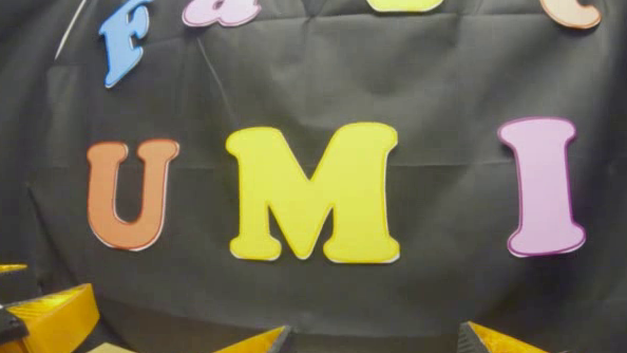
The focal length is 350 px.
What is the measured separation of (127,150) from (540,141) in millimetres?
950

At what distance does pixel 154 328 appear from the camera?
0.689 m

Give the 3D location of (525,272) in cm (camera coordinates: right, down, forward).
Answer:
(39.7, 21.0, 52.6)

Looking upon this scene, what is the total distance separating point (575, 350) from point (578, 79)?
693 millimetres

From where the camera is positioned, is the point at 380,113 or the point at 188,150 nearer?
the point at 380,113

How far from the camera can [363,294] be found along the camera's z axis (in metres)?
0.602

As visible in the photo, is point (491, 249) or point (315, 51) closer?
point (491, 249)

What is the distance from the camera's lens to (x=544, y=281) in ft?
1.701

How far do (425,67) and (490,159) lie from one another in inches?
10.09

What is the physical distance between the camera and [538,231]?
51.9 centimetres

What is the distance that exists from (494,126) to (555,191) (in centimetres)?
19.1

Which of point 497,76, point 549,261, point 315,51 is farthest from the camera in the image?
point 315,51

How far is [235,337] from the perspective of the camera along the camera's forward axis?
64.0 cm

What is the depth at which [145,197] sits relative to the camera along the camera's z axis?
73.4 cm

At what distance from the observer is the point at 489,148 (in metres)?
0.579

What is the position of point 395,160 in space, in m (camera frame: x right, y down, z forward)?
(0.154, -0.036, 0.625)

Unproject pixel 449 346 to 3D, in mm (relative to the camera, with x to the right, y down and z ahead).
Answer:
(260, 394, 562)

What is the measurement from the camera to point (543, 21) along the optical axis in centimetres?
55.8

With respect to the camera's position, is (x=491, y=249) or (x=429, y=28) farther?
(x=429, y=28)

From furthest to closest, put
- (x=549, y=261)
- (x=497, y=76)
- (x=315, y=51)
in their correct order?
(x=315, y=51) > (x=497, y=76) > (x=549, y=261)

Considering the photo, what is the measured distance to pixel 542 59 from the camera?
55.7cm

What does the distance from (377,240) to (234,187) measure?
31.1cm

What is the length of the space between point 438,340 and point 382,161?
1.398ft
